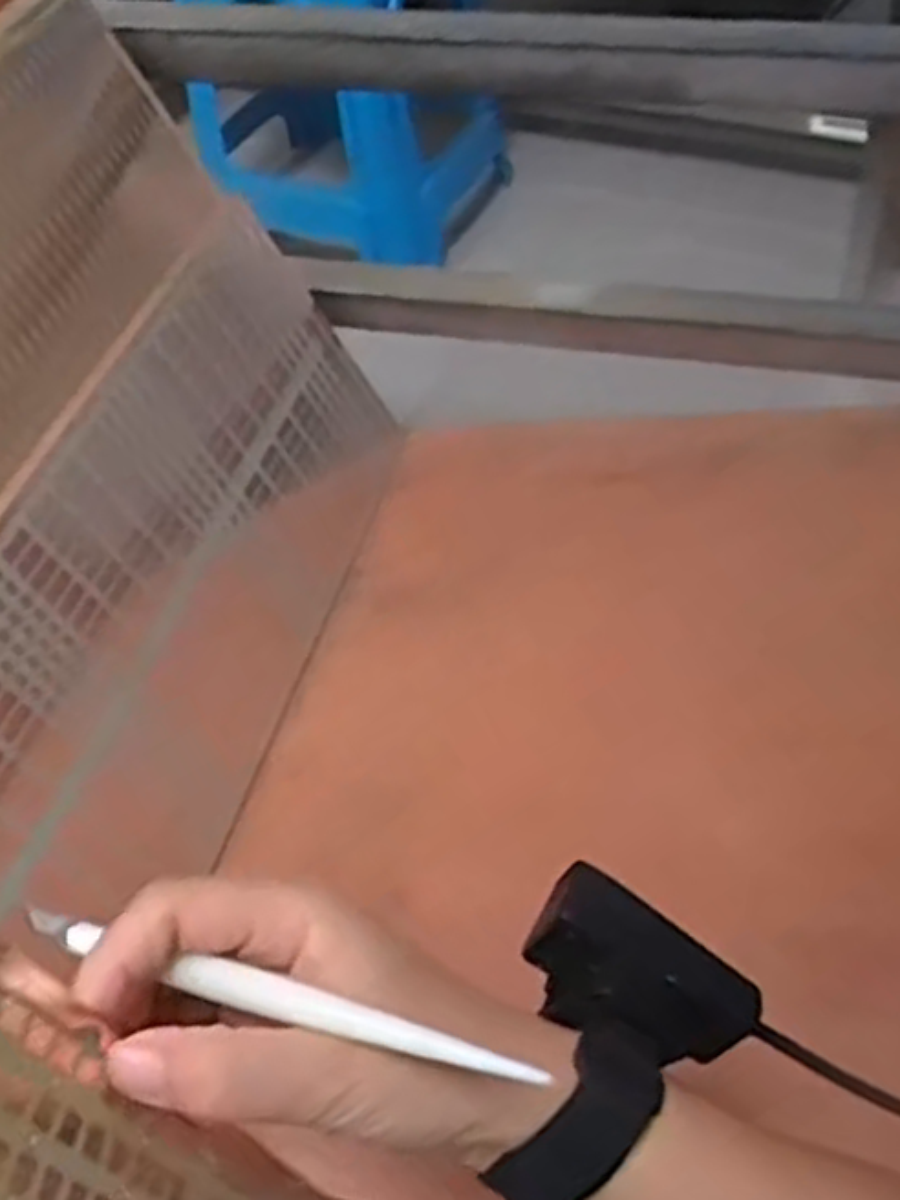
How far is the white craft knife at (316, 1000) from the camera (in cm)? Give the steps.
Edges: (31, 926), (548, 1075)
Real span parallel to the image plane ≈ 13.9 cm
Span in the image = √((548 − 31)² + (1075 − 926)²) = 538 px
Focal length ≈ 1180 px
Depth = focal length × real span / span in the image = 1180 × 13.9 / 538 = 30.5 cm
